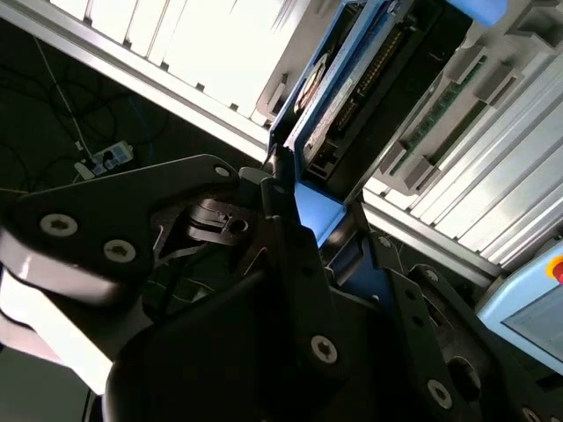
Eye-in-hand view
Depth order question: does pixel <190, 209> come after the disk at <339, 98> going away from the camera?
No.
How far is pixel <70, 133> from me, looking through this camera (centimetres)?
122.6 centimetres.
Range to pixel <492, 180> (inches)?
15.6 inches.
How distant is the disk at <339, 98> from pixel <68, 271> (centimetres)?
10.6 centimetres.
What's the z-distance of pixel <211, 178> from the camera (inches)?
4.1 inches.
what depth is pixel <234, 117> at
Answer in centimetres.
37.1 centimetres.
